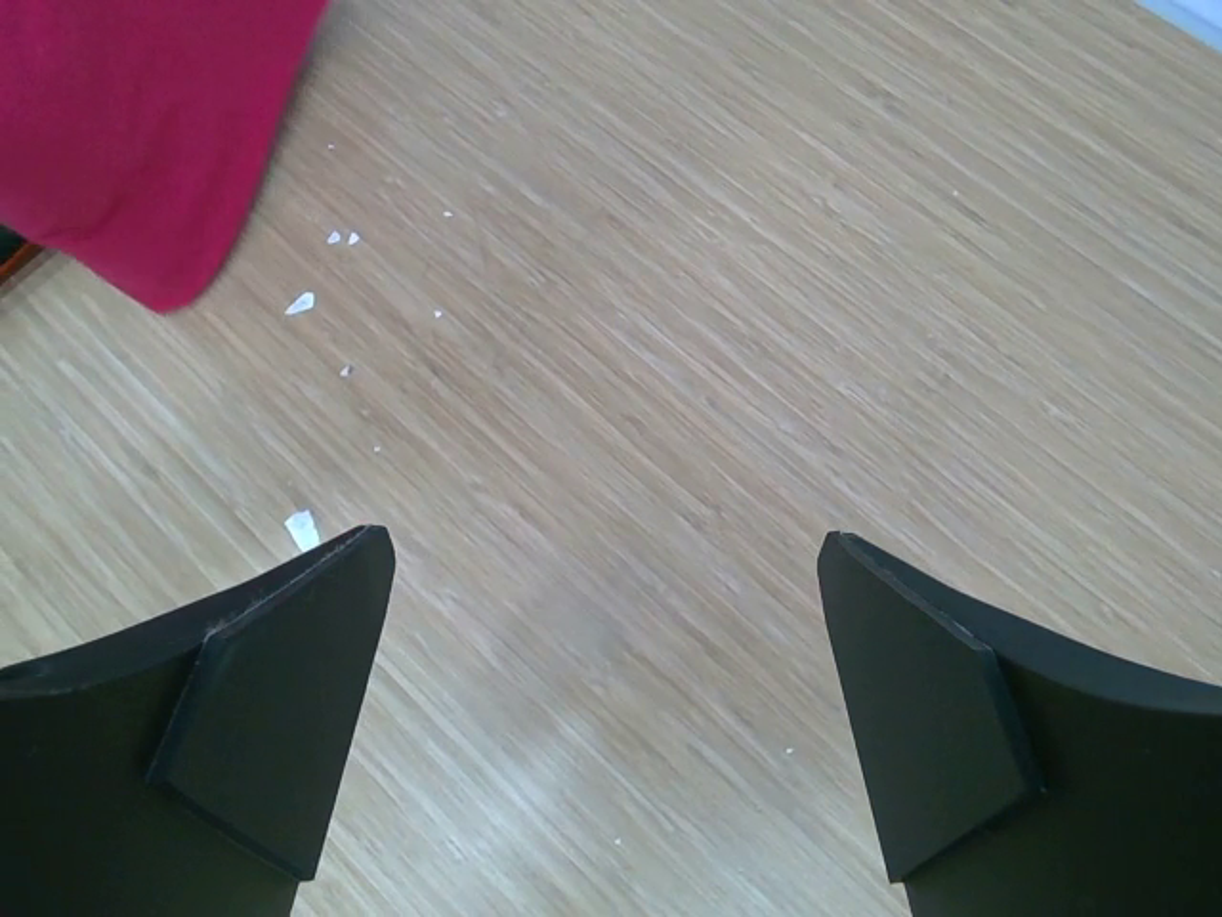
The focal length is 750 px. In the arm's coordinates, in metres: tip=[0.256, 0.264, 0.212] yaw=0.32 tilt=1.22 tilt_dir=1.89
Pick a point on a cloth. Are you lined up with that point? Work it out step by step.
Cloth: pixel (142, 106)
Going straight down, the gripper lands at: (611, 647)
Offset right in the image: about -0.227 m
Offset up in the image: about 0.245 m
Image right, in the arm's axes = (cos(yaw), sin(yaw)) = (cos(0.32), sin(0.32)) = (0.949, 0.315)
Image up, in the arm's axes = (-sin(yaw), cos(yaw)) = (-0.315, 0.949)
Move = offset right * image right + offset up * image up = -0.227 * (0.949, 0.315) + 0.245 * (-0.315, 0.949) = (-0.293, 0.161) m
Goal = tip + move = (0.256, 0.264) + (-0.293, 0.161) = (-0.037, 0.425) m
Length of the move = sqrt((-0.293)^2 + 0.161^2) = 0.334 m
Lined up (within 0.02 m)? 0.334 >= 0.02, so no
